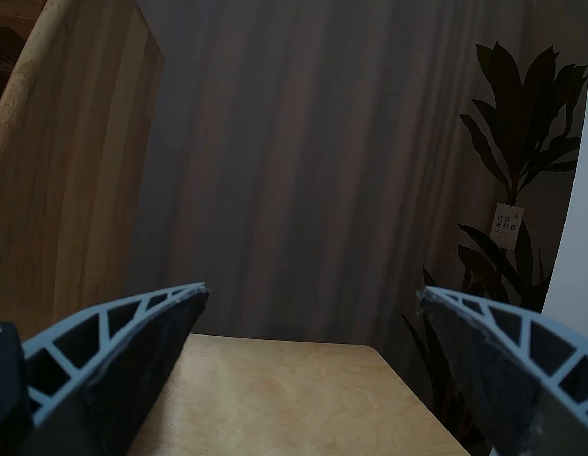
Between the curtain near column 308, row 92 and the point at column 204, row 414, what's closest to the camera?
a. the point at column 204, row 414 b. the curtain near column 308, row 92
a
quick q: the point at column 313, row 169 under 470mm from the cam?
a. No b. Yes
a
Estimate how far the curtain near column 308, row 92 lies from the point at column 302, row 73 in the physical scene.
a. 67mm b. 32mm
a
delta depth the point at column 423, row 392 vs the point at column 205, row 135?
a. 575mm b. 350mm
b
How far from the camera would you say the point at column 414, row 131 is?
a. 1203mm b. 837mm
a
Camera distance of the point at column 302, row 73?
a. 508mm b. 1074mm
b
